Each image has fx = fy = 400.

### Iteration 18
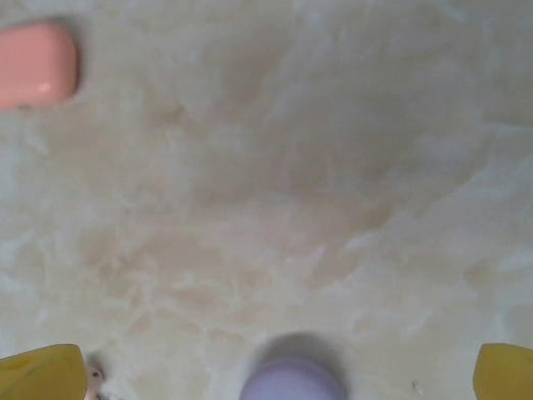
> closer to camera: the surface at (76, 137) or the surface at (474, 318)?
Going with the surface at (474, 318).
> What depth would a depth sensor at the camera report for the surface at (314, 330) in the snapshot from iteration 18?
Looks like 7 inches.

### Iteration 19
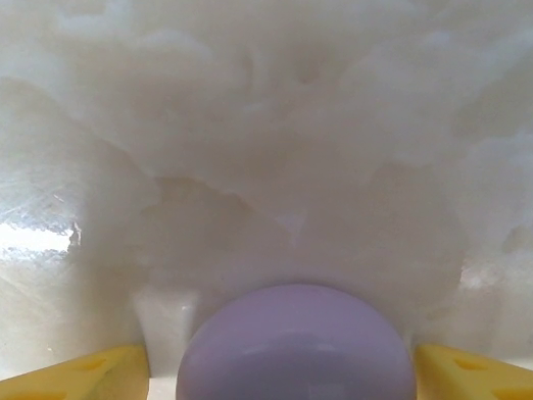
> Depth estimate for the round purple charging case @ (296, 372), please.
It's 3 inches away.

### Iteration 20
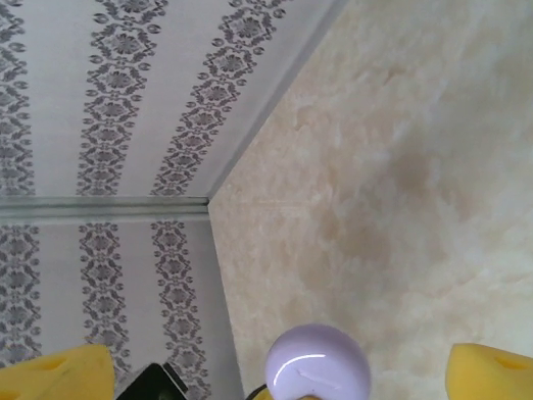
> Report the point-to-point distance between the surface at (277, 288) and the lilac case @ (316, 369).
Around 16 inches, point to point.
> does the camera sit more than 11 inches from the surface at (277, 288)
yes

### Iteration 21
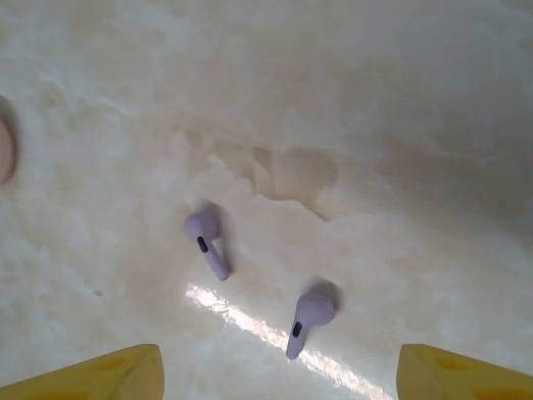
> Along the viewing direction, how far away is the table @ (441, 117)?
It's roughly 6 inches from the lens.
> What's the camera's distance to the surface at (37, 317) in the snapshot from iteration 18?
9 inches, roughly.

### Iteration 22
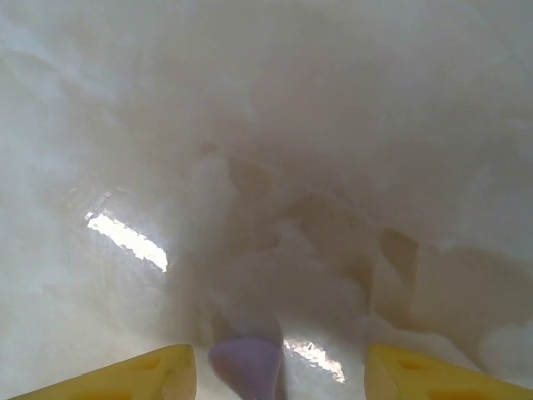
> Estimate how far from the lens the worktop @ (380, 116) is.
Approximately 3 inches.
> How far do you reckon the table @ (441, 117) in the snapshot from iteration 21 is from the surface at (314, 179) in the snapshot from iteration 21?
2 inches
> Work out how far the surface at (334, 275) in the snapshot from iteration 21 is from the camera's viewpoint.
Roughly 7 inches from the viewpoint.
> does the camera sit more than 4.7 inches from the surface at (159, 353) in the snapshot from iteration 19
no
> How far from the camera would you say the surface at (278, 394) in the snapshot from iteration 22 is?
Its depth is about 4 inches.
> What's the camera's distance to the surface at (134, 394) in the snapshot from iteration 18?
About 8 inches.
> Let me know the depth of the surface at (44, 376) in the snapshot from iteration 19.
Looks like 3 inches.
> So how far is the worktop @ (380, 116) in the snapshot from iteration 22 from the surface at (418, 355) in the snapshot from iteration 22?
approx 2 inches
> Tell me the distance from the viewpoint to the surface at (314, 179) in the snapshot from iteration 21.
Estimated at 7 inches.
